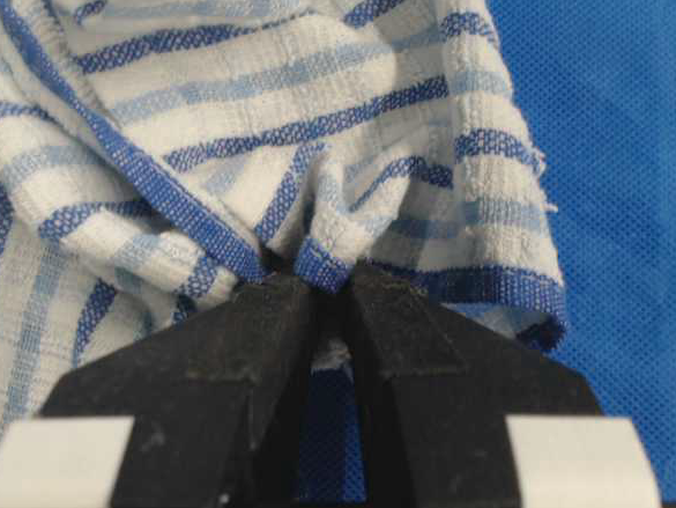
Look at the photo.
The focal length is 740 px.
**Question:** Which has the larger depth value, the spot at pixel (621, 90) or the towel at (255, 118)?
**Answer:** The spot at pixel (621, 90).

